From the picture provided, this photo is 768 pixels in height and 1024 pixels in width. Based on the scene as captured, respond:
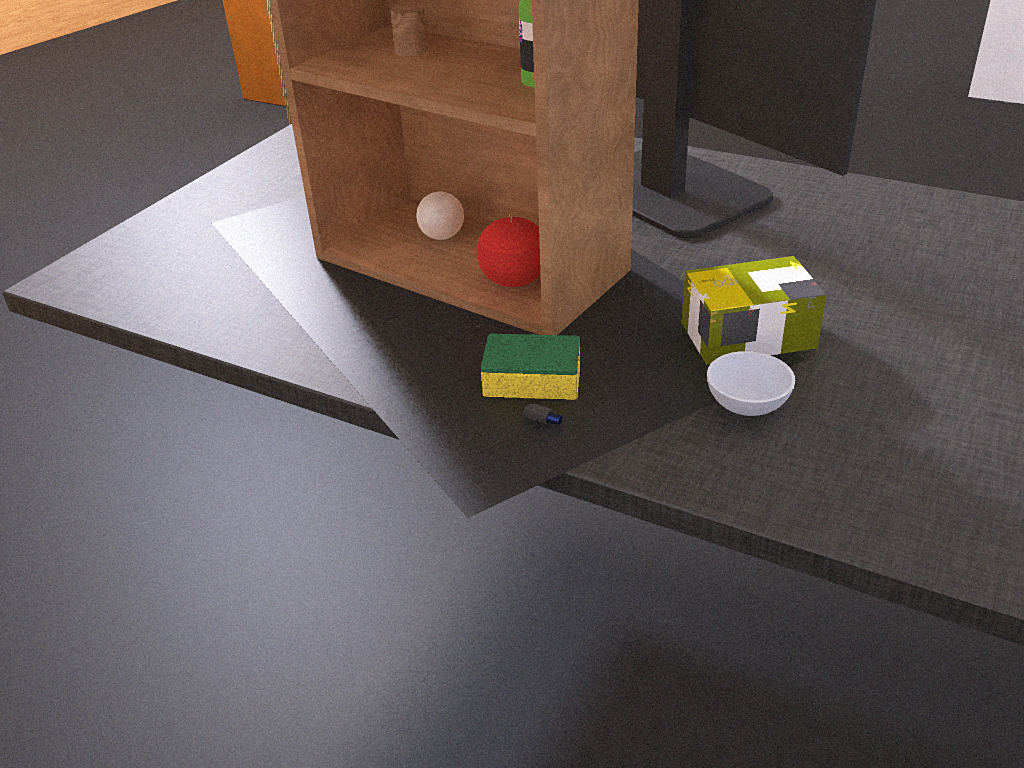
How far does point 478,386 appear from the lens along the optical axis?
0.990 metres

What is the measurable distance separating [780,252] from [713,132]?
194.5cm

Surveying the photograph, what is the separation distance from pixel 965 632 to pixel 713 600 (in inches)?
14.54

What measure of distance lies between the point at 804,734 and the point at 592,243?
0.767 m

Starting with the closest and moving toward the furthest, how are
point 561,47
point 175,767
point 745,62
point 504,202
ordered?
point 561,47 → point 745,62 → point 504,202 → point 175,767

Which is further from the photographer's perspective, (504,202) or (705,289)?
(504,202)

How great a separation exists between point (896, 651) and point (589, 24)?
1035mm

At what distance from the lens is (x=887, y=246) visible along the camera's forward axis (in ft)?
3.853

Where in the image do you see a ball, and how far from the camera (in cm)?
(440, 215), 117.1 cm

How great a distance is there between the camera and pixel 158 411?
201.9 cm

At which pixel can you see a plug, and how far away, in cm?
(542, 414), 93.2 cm

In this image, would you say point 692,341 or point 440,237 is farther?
point 440,237

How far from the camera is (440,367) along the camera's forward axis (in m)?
1.019

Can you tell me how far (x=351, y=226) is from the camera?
4.032 feet

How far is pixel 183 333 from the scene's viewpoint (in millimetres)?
1092

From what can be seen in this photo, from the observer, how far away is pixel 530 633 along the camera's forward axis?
1.528 metres

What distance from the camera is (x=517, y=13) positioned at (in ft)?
3.491

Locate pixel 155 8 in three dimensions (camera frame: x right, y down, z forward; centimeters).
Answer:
(-153.6, -161.8, 432.2)

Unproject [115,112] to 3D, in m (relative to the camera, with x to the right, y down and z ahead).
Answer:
(-1.327, -0.909, 3.355)
